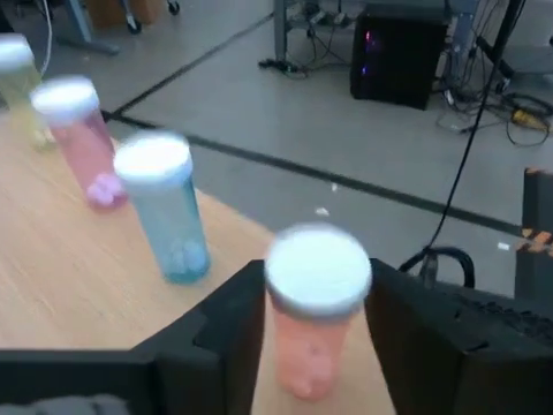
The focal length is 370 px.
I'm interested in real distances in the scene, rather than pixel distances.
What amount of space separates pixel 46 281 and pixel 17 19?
4218 mm

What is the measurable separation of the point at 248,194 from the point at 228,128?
1.888 feet

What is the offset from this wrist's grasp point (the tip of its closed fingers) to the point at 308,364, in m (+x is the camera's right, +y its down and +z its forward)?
(-0.001, 0.027, 0.001)

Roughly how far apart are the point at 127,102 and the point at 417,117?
1775mm

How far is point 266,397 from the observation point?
5.10 inches

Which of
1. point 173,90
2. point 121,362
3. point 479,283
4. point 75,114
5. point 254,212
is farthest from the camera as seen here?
point 173,90

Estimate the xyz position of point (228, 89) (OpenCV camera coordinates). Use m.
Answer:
(-0.312, -0.770, 2.436)

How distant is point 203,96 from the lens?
2.381 meters

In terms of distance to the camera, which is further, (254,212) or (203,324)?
(254,212)

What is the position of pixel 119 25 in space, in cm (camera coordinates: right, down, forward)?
(-136.4, -157.3, 322.1)

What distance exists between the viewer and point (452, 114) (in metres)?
2.143

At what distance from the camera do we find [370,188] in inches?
67.22

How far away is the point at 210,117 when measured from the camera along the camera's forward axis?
2.196m

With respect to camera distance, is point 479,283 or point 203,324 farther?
point 479,283

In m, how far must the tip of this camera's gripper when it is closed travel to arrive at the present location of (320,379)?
0.037

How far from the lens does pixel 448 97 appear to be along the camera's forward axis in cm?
220.3

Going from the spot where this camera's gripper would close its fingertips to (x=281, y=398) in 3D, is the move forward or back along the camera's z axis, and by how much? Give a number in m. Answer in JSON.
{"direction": "forward", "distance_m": 0.020}

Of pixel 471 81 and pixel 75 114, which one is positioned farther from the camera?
pixel 471 81

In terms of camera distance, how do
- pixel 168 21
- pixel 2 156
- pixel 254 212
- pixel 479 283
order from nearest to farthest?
1. pixel 2 156
2. pixel 479 283
3. pixel 254 212
4. pixel 168 21

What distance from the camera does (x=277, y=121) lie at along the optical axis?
2.146 m

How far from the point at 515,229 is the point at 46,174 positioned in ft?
5.554

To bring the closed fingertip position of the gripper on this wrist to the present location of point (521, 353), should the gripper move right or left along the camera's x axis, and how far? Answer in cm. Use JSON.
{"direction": "right", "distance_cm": 2.6}

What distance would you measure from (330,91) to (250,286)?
243.4cm

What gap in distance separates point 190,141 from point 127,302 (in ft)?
6.398

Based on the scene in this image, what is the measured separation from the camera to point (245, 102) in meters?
2.320

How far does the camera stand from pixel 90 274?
17.0 cm

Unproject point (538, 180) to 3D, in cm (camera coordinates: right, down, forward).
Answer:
(119.9, -12.4, 169.2)
